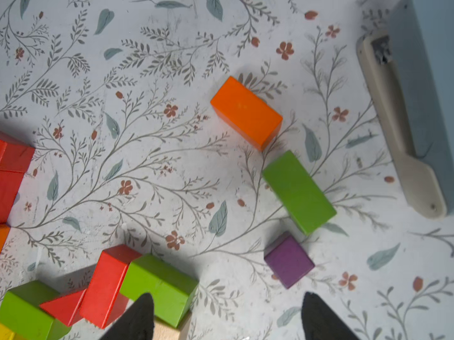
[request] How far forward, along the gripper's axis, is the stapler located at (x=443, y=107) from the tips of the jaws? Answer in inches. Digits only.
[reply] 3.2
[request] I'm aiming for the stapler located at (x=443, y=107): left or right from here?
[reply] right
[request] If the gripper moves 8 inches in the direction it points, is it still short of the loose green brick located at (x=299, y=191), or not?
[reply] nope
[request] Is the loose green brick located at (x=299, y=191) left or right of the gripper, and by how much? Answer in inches. Digits only. Count right as positive.
[reply] 2.1
[request] For the stapler located at (x=443, y=107), give the up-or-down offset from the gripper's boresight in the wrist image. Answer in inches. Digits only. Count down as positive.
[reply] -2.7
